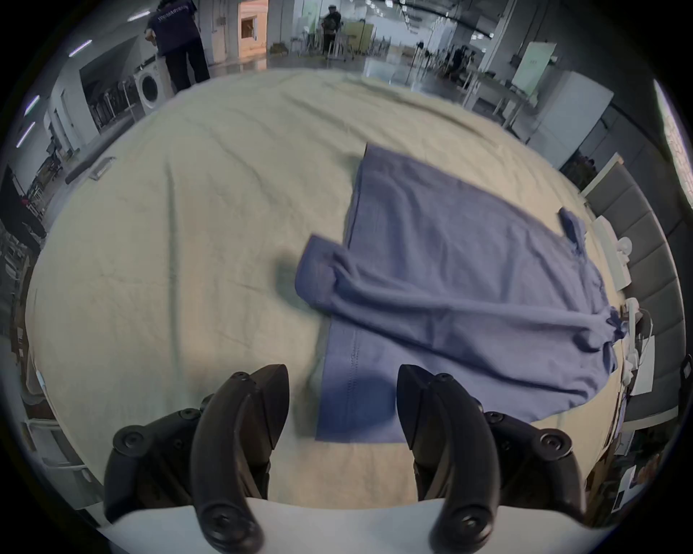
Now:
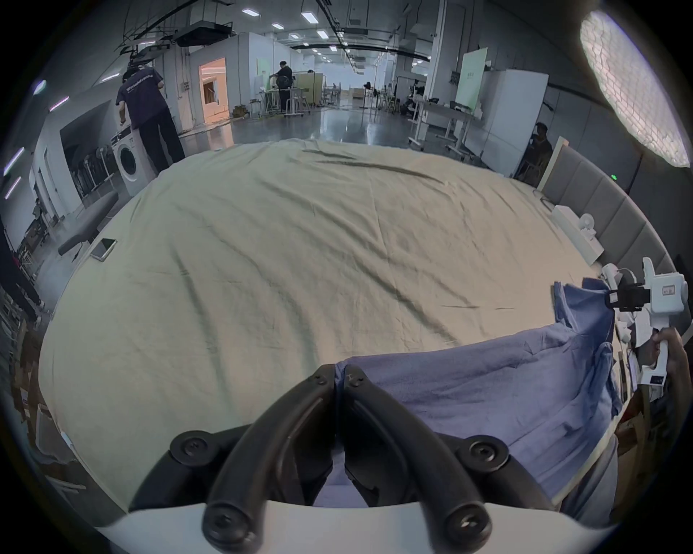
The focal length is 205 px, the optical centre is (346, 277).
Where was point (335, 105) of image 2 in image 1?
[382, 57]
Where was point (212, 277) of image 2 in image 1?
[199, 188]
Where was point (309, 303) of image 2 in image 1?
[317, 233]
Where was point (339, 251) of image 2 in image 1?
[371, 177]
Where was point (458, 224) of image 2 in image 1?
[512, 192]
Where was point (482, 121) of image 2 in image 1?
[535, 110]
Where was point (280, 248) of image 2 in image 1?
[294, 160]
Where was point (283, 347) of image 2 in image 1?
[266, 289]
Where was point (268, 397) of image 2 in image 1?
[231, 360]
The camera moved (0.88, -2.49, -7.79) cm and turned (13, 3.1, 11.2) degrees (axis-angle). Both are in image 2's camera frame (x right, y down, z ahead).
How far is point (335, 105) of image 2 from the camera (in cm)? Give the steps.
Match in image 1: (382, 57)
Lens distortion: too large to triangulate
Estimated depth ≈ 464.8 cm
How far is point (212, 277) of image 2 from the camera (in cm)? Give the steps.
Match in image 1: (199, 188)
Lens distortion: too large to triangulate
Estimated depth ≈ 26.2 cm
